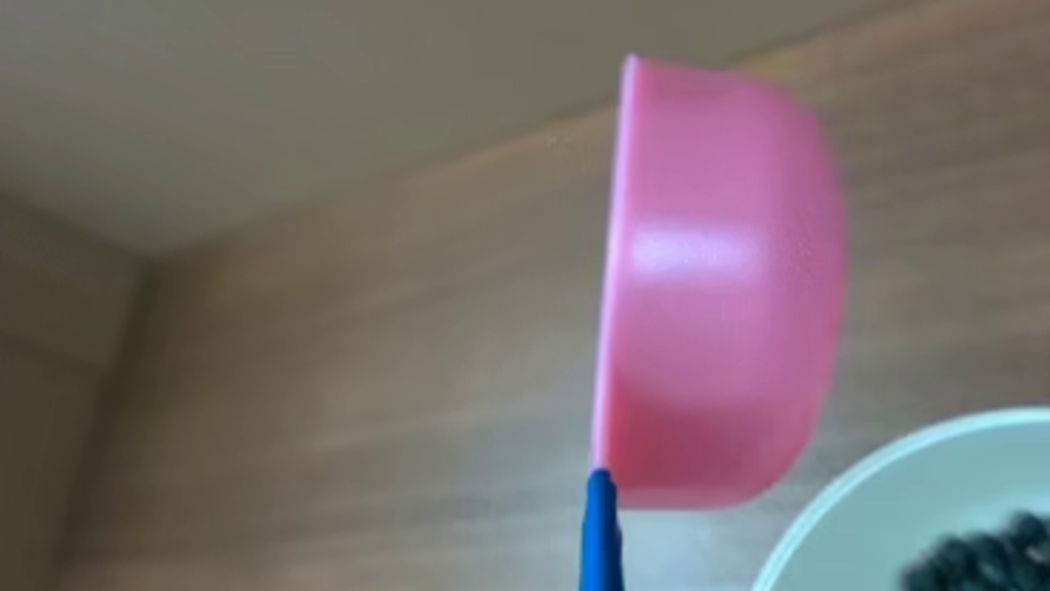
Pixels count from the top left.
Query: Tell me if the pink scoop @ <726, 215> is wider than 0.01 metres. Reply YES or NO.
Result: YES
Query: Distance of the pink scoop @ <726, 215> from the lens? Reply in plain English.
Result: The depth is 0.127 metres.
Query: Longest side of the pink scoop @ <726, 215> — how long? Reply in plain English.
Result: I make the pink scoop @ <726, 215> about 0.064 metres.
